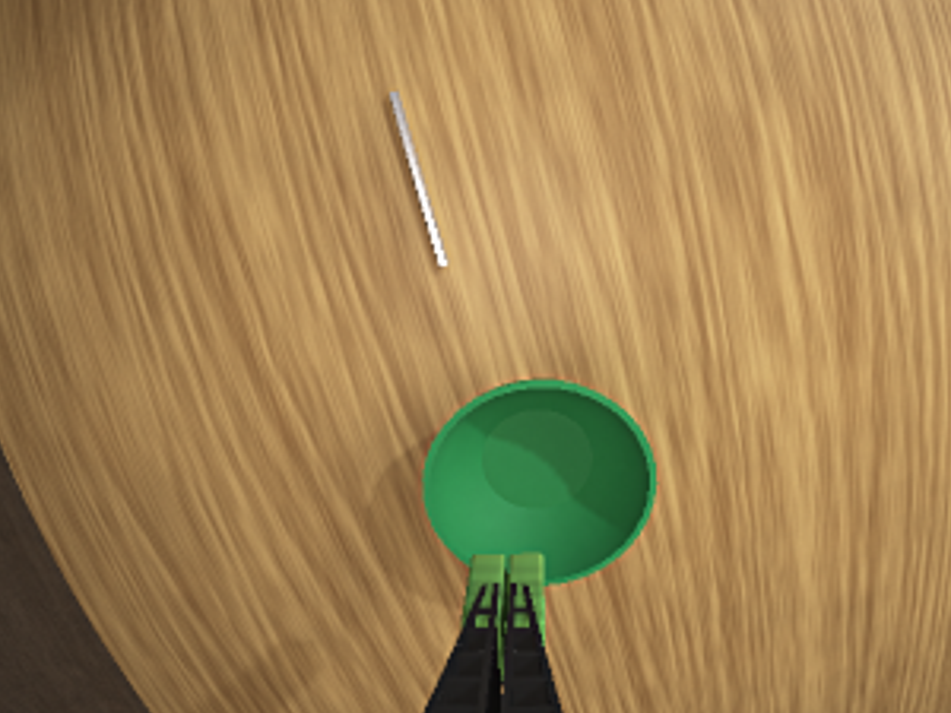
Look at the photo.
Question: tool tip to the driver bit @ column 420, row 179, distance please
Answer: Roughly 6.2 inches

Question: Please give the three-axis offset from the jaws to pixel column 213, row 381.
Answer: Left 5.5 inches, up 1.1 inches and forward 4.1 inches

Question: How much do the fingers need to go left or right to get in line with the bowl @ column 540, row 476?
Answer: Right 0.4 inches

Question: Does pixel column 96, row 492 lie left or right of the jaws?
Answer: Left

